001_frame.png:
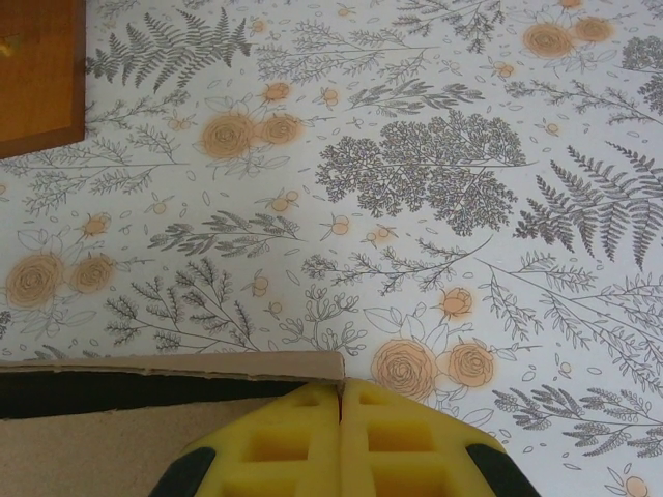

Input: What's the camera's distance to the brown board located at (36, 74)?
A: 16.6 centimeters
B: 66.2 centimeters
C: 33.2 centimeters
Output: C
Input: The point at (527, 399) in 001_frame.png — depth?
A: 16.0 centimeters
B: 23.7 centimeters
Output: B
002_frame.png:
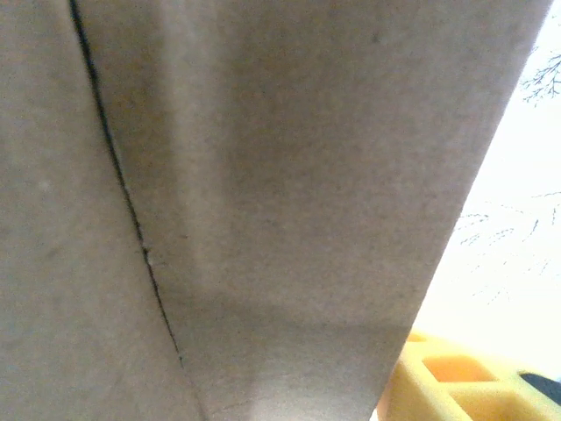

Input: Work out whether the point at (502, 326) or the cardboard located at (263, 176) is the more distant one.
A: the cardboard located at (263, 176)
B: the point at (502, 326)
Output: B
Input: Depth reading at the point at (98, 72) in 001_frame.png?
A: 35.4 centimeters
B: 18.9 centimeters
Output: A
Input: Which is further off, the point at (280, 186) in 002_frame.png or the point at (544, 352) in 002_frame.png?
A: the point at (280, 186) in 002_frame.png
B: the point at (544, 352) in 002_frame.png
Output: B
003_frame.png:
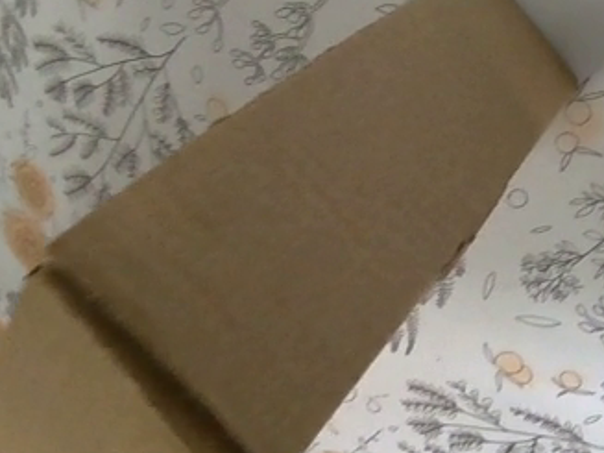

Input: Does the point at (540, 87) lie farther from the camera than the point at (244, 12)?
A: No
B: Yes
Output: A
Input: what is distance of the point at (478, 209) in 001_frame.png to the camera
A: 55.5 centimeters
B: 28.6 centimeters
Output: B
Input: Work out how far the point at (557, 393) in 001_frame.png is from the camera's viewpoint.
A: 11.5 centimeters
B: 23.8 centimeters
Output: B
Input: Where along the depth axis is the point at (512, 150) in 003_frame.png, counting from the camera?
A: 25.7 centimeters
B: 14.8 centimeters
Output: B
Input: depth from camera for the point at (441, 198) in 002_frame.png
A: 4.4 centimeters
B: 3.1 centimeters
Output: A
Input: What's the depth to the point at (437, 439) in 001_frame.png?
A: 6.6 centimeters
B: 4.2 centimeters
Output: A
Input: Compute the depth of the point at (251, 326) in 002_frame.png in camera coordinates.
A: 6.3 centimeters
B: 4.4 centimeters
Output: A
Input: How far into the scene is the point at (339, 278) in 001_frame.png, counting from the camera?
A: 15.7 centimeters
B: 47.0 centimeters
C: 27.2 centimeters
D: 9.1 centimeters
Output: C
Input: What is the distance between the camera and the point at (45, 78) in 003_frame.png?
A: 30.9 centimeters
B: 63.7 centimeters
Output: A
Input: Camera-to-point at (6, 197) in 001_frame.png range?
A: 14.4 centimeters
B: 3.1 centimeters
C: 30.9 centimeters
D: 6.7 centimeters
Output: C
